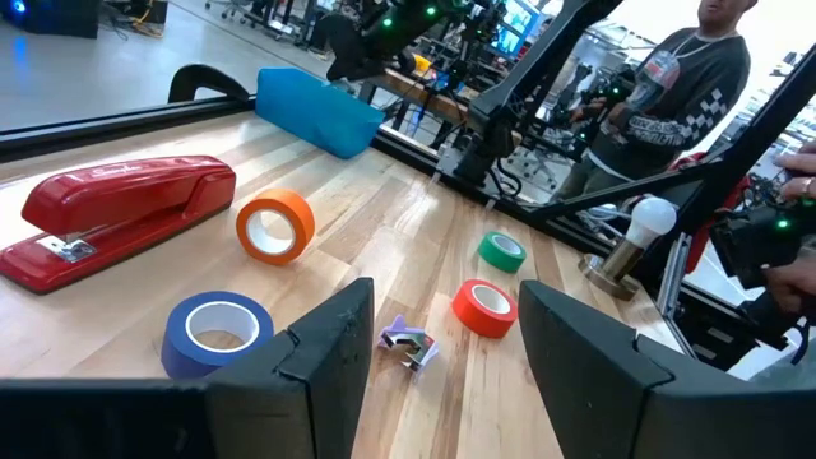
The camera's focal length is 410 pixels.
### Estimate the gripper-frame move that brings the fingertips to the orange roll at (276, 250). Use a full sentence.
Measured from the fingertips in the gripper's own frame, the orange roll at (276, 250) lies 12.9 cm to the left, 8.2 cm down and 23.8 cm forward.

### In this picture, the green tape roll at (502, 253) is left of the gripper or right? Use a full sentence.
To center on the green tape roll at (502, 253), the arm must translate right.

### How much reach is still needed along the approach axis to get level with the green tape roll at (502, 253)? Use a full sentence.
Along the tool axis, the green tape roll at (502, 253) sits beyond the tool tip by 40.5 cm.

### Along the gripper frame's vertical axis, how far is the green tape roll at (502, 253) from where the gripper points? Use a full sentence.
The up/down move of the end effector in its own frame that lines it up with the green tape roll at (502, 253) is 15.4 cm down.

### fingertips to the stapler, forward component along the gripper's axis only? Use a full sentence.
The forward distance from the fingertips along the tool axis to the stapler is 16.1 cm.

